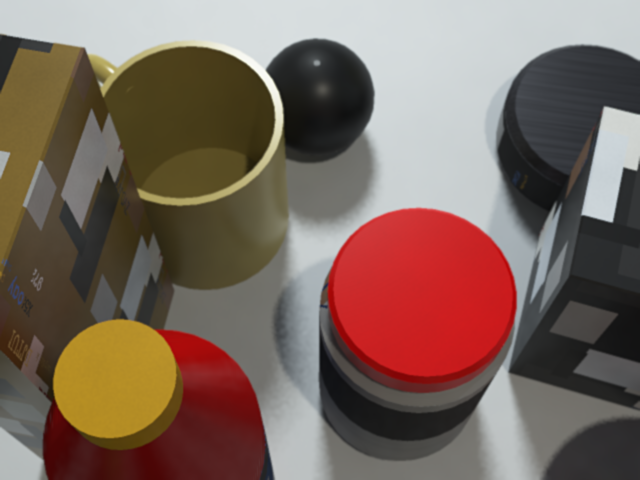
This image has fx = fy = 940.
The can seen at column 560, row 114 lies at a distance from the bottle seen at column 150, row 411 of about 11.4 inches.
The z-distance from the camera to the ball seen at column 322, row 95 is 17.0 inches.
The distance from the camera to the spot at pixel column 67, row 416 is 8.9 inches.
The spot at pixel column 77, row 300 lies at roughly 12.1 inches from the camera.
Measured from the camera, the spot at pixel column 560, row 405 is 16.7 inches away.
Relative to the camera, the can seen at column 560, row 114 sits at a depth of 17.6 inches.
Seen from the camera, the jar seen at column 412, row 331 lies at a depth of 12.4 inches.
